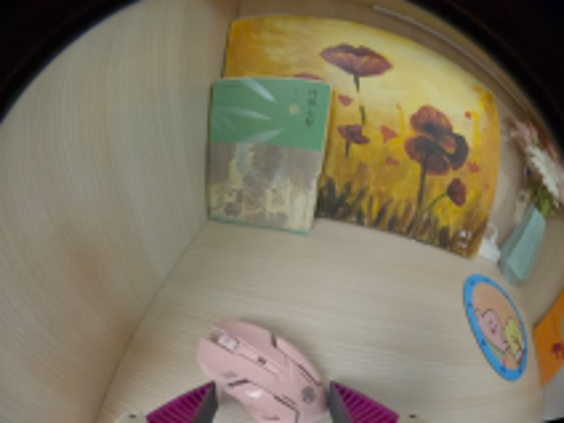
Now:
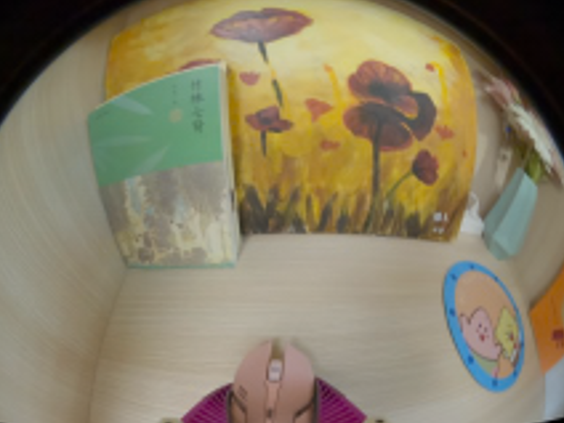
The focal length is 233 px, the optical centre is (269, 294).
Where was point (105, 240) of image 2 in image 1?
[200, 187]
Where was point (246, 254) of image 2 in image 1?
[315, 230]
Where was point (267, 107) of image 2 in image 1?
[354, 124]
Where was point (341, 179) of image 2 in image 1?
[397, 188]
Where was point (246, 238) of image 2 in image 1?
[317, 218]
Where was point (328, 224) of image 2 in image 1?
[382, 221]
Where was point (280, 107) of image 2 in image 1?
[363, 126]
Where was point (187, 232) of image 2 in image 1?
[278, 198]
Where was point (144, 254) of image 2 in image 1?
[232, 208]
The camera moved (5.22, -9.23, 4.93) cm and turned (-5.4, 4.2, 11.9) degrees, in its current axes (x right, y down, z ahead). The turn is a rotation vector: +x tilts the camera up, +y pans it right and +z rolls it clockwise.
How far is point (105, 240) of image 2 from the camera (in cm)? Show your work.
Match in image 1: (200, 187)
Lens distortion: too large to triangulate
Depth by eye ~ 23.7 cm
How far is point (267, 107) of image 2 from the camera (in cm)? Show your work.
Match in image 1: (354, 124)
Lens distortion: too large to triangulate
Depth by eye ~ 18.5 cm
